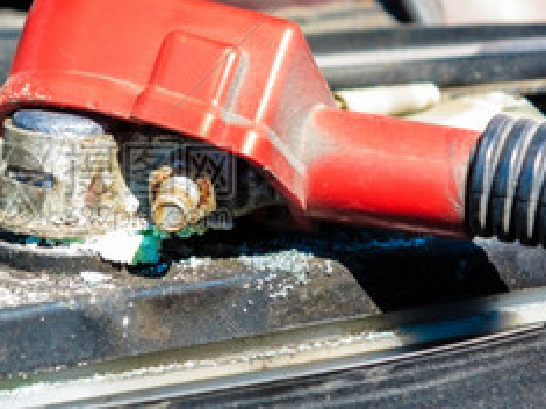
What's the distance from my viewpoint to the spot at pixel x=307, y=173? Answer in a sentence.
The camera's distance to the spot at pixel x=307, y=173 comes out to 41.4 cm.

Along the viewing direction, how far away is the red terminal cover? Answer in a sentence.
Seen from the camera, the red terminal cover lies at a depth of 40.1 cm.

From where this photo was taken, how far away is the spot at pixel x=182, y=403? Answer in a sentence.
Seen from the camera, the spot at pixel x=182, y=403 lies at a depth of 38.7 cm.

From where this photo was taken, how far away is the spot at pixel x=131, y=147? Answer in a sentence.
The z-distance from the camera to the spot at pixel x=131, y=147 is 41.1 cm.

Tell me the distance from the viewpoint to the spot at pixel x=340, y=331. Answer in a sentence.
The distance between the lens and the spot at pixel x=340, y=331 is 42.0 cm.

